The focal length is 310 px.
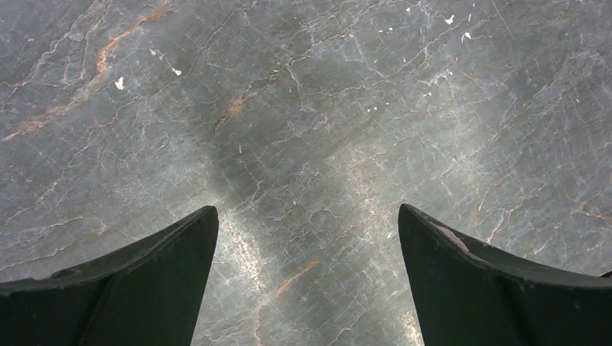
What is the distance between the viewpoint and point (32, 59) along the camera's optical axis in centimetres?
24.8

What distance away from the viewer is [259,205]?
0.30 meters

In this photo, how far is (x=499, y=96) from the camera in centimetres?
33.2

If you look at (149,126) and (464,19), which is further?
(464,19)

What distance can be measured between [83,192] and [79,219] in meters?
0.02

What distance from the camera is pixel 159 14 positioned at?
0.26m

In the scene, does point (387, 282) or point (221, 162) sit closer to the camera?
point (221, 162)

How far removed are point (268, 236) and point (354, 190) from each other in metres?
0.10

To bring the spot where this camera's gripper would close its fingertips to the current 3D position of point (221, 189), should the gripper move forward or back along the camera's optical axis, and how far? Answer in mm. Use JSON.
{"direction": "forward", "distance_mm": 138}

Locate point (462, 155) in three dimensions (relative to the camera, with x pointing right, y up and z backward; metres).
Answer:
(0.162, 0.020, -0.332)

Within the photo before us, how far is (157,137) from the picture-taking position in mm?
272

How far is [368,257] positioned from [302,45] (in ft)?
0.72

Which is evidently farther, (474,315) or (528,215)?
(528,215)

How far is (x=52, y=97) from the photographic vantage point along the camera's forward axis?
0.831ft

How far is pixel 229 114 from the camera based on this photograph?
0.28 m

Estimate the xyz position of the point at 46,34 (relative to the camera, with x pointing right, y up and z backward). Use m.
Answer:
(-0.212, 0.112, -0.247)

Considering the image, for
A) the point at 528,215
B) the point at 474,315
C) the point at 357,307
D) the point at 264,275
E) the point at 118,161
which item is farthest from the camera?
the point at 528,215

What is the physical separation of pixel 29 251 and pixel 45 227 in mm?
24

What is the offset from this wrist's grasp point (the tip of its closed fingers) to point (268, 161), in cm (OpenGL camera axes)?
(-3.8, 3.0, -14.4)

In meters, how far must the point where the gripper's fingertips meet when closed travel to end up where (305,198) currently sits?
0.15

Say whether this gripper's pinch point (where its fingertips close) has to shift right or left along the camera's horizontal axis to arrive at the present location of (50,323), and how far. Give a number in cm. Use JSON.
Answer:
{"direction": "left", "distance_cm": 4.5}

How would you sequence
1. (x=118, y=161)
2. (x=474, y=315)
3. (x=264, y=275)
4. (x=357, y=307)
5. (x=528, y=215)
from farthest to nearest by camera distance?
(x=528, y=215) → (x=357, y=307) → (x=264, y=275) → (x=118, y=161) → (x=474, y=315)

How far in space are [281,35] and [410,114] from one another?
14.7 cm

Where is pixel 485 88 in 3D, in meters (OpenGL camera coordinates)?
(0.185, 0.091, -0.328)

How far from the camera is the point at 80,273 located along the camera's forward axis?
7.6 cm

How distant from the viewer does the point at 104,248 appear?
27.4cm

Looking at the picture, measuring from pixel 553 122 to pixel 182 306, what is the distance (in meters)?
0.41
